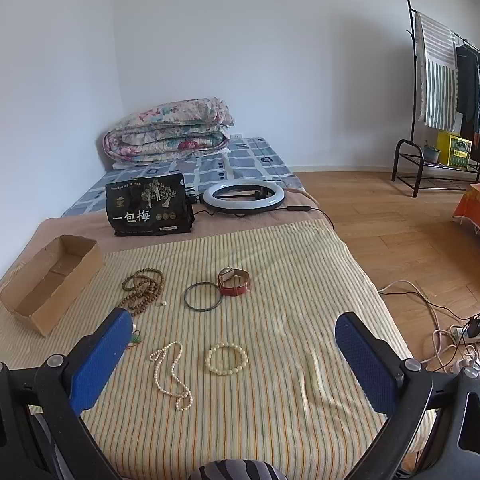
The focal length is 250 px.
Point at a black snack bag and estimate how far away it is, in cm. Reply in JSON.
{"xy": [140, 205], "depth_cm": 62.1}
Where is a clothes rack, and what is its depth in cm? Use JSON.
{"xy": [416, 160], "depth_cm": 141.5}
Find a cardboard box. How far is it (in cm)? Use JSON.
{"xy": [49, 282], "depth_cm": 48.1}
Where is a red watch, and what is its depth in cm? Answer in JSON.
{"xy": [226, 274], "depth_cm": 46.5}
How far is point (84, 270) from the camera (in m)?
0.471
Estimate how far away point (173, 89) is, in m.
1.489
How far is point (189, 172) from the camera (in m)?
1.120
